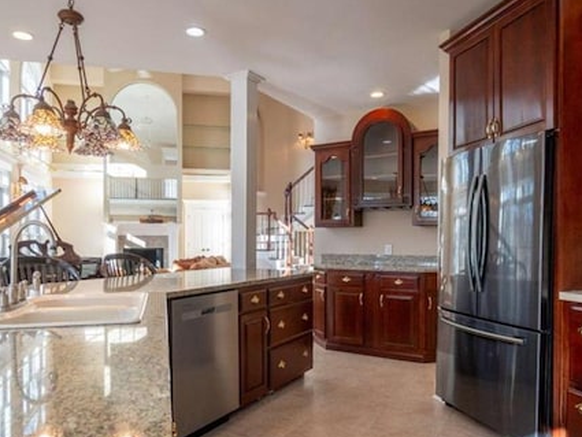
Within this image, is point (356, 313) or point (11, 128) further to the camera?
point (356, 313)

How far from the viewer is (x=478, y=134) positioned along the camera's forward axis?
9.54ft

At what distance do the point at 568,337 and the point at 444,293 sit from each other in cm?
88

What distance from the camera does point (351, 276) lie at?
4.56 meters

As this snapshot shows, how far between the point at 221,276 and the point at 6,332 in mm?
1970

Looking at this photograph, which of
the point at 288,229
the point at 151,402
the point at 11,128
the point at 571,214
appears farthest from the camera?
the point at 288,229

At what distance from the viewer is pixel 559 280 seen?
2321mm

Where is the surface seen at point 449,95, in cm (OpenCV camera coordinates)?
(112, -86, 322)

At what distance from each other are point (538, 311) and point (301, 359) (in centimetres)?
185

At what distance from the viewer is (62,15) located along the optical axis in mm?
2710

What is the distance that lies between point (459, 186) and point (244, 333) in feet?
5.61

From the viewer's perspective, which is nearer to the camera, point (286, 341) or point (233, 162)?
point (286, 341)

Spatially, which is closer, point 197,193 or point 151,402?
point 151,402

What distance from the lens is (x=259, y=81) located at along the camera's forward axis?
4348 mm

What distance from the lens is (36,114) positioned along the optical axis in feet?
10.6

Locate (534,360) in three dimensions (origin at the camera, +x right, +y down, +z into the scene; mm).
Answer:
(1298, 763, 2362)

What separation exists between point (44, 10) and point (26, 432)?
10.6 ft

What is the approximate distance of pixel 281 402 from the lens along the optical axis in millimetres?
3126

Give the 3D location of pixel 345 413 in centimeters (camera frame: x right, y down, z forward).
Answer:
(37, 132, 294)

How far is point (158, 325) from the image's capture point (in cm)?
145

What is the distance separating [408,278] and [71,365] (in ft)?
12.2

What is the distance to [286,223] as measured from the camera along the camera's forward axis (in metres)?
7.84

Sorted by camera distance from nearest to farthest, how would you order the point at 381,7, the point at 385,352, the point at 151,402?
the point at 151,402, the point at 381,7, the point at 385,352
